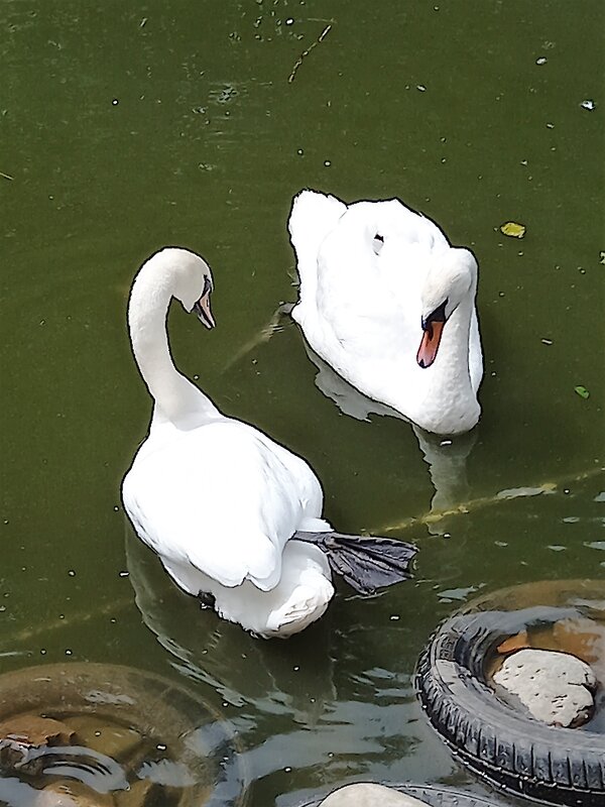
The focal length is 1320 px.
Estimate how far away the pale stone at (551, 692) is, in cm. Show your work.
Endpoints: (492, 681), (597, 681)
Actual size ≈ 30.5 cm
Apparent size = 597 - 492 = 105 px
Distance = focal length · actual size / apparent size = 1320 · 30.5 / 105 = 383.4 cm
